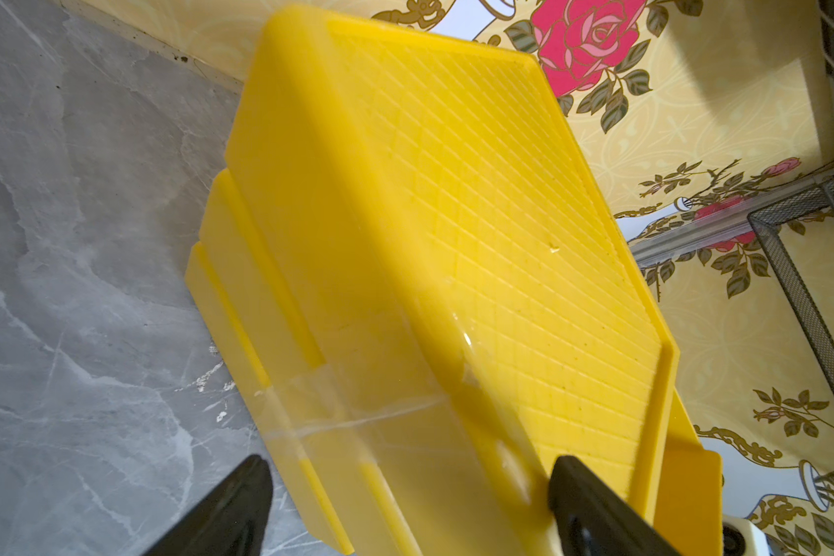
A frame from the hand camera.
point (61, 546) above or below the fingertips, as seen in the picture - Below.
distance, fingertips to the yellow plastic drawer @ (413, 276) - 5 cm.
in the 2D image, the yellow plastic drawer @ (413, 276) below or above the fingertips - Above.
